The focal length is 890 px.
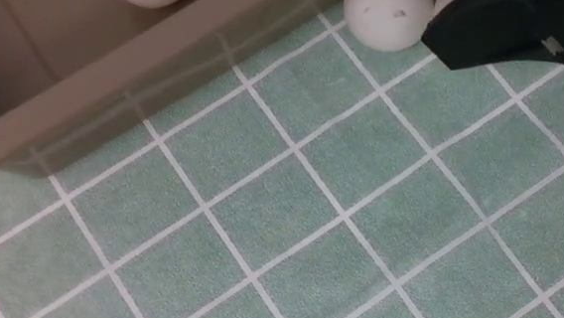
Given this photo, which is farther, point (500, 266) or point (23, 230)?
point (23, 230)

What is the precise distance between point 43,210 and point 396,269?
0.522 ft

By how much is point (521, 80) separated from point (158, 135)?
0.17m

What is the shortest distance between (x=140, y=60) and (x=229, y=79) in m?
0.10

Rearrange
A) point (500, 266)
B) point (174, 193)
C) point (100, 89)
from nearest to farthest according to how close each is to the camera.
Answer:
point (100, 89)
point (500, 266)
point (174, 193)

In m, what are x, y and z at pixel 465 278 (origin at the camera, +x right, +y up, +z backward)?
(0.077, -0.051, -0.373)

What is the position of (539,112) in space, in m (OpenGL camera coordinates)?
(0.116, 0.021, -0.397)

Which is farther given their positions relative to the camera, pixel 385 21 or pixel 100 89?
pixel 385 21

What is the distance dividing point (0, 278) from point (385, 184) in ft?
0.56

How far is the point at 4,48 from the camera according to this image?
440 millimetres

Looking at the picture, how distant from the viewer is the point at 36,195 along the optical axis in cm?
41.3

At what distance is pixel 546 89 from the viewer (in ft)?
1.31

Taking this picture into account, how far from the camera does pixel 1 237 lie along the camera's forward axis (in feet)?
1.33

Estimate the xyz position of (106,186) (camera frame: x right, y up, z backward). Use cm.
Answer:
(-7.8, -1.2, -41.0)

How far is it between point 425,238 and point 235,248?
0.270ft

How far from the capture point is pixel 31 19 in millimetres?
444

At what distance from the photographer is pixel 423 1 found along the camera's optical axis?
1.296 ft

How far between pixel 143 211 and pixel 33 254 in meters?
0.05

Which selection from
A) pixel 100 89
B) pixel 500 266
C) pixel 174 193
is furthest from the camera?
pixel 174 193

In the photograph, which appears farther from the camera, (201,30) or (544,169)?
(544,169)

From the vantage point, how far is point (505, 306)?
0.37 m

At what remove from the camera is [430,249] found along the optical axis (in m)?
0.38

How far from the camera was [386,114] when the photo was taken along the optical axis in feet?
1.33
